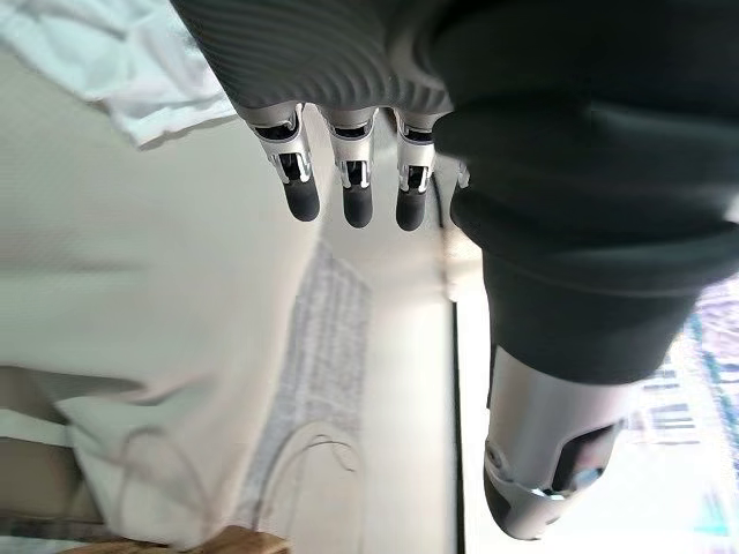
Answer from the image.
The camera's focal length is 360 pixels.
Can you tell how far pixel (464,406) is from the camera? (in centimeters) 204.5
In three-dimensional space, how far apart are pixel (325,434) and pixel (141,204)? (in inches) 35.2
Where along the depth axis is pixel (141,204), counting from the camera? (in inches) 8.6
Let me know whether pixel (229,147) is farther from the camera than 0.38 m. no
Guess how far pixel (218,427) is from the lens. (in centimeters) 32.2
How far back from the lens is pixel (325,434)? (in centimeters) 99.9
